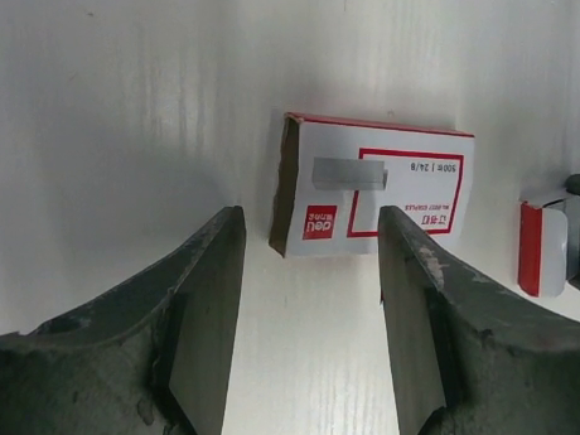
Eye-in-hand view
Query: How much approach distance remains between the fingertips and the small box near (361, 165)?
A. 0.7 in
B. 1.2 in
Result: A. 0.7 in
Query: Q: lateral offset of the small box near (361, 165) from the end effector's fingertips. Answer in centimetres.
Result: Right by 1.5 cm.
